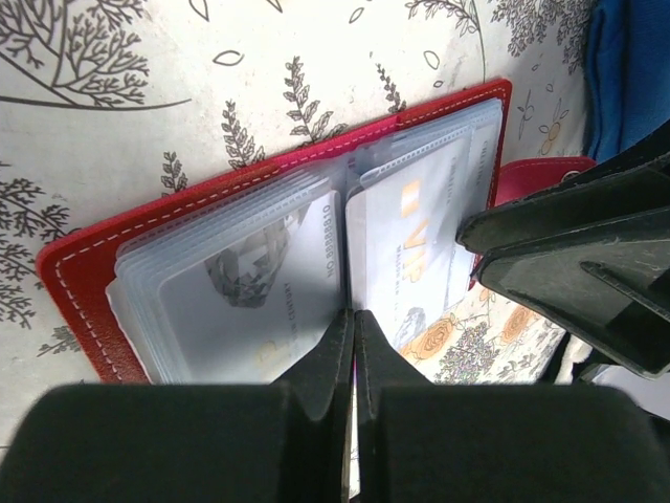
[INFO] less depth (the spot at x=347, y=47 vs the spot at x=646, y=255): the spot at x=347, y=47
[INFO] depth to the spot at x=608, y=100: 20.3 cm
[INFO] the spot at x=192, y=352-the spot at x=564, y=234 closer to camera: the spot at x=192, y=352
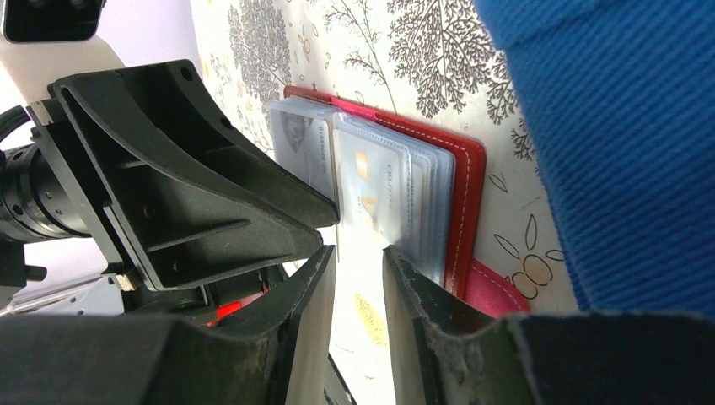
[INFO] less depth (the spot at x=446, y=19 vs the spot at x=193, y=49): the spot at x=446, y=19
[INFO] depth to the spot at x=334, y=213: 19.1 cm
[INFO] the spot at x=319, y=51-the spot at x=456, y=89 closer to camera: the spot at x=456, y=89
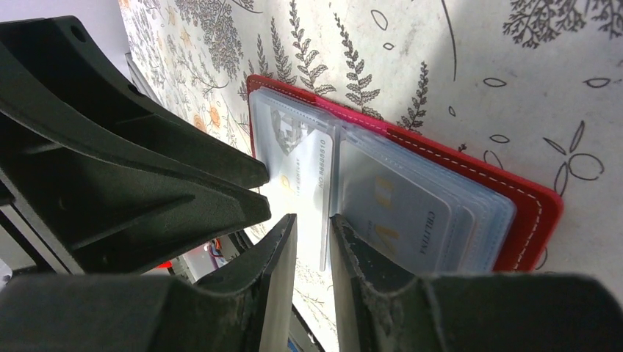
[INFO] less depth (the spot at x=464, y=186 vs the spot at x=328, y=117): the spot at x=464, y=186
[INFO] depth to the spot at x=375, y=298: 4.3 cm
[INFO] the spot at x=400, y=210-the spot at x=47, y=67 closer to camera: the spot at x=400, y=210
